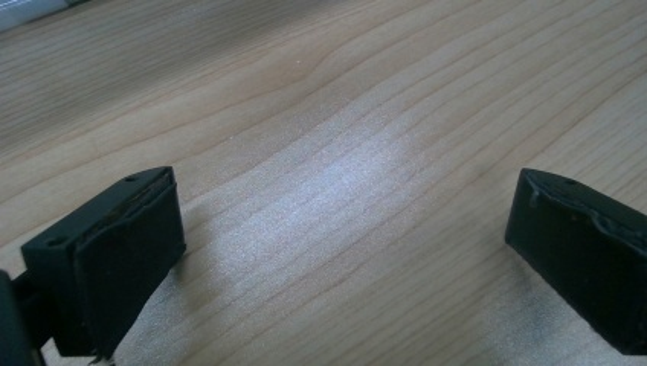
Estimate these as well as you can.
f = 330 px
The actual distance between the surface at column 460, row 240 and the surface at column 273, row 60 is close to 0.093 meters.
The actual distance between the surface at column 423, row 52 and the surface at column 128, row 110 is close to 0.113 meters.
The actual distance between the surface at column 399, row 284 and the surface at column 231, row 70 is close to 0.096 meters.
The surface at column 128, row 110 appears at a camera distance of 0.116 meters.
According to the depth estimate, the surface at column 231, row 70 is 0.124 meters from the camera.
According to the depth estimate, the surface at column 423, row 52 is 0.131 meters from the camera.
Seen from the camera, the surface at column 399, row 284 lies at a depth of 0.096 meters.
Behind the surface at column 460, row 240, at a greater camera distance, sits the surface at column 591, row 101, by 0.023 meters.
